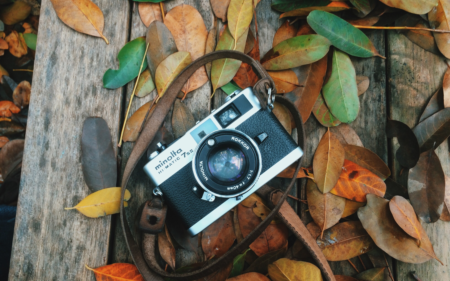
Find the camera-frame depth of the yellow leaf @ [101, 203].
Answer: Judging by eye, the yellow leaf @ [101, 203] is 29.3 cm from the camera.
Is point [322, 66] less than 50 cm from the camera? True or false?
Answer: true
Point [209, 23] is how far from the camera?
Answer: Looking through the camera, point [209, 23] is about 32.1 cm away.
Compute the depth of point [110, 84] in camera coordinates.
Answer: From the lens, point [110, 84] is about 31.2 cm away.
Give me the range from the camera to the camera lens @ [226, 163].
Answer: The distance between the camera and the camera lens @ [226, 163] comes out to 28.6 cm.
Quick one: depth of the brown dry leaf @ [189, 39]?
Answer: The range from the camera to the brown dry leaf @ [189, 39] is 31.4 cm.
